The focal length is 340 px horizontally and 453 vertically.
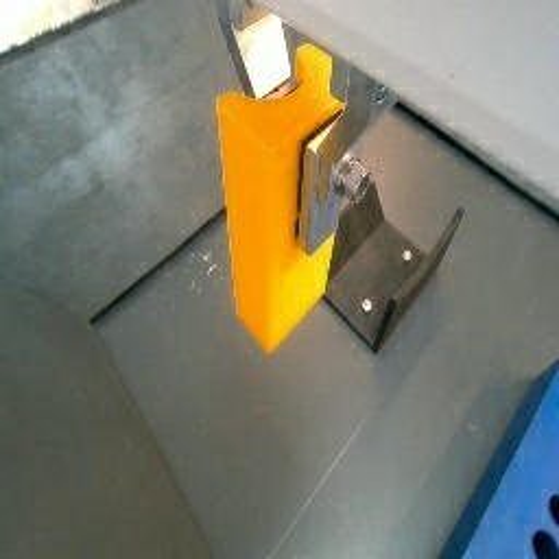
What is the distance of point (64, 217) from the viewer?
0.351 meters

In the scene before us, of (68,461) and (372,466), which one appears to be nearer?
(68,461)

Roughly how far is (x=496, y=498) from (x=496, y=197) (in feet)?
1.056

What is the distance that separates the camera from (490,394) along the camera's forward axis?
0.335m

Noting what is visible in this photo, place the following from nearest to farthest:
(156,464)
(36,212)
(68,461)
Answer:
(68,461), (156,464), (36,212)

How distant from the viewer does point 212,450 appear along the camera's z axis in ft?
1.024

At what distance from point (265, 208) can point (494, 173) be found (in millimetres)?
476

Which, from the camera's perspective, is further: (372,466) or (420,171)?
(420,171)

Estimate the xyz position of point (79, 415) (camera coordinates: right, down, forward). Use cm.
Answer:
(-15.8, 8.2, 27.8)

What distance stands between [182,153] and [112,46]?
0.110m

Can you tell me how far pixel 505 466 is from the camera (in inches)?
10.45

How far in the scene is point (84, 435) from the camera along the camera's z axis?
268 millimetres

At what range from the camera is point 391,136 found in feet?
1.676

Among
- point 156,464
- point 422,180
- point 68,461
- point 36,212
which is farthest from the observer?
point 422,180

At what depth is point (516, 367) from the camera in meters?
0.347

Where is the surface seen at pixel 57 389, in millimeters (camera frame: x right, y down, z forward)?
(-178, 67, 281)

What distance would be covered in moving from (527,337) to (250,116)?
381 millimetres

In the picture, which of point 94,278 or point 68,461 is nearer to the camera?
point 68,461

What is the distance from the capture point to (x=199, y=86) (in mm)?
416

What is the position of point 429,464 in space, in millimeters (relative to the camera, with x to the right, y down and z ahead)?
(141, 123, 306)

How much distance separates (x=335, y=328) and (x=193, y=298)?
6.27 inches

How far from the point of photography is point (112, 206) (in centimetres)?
37.2

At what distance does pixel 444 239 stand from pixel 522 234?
0.541ft
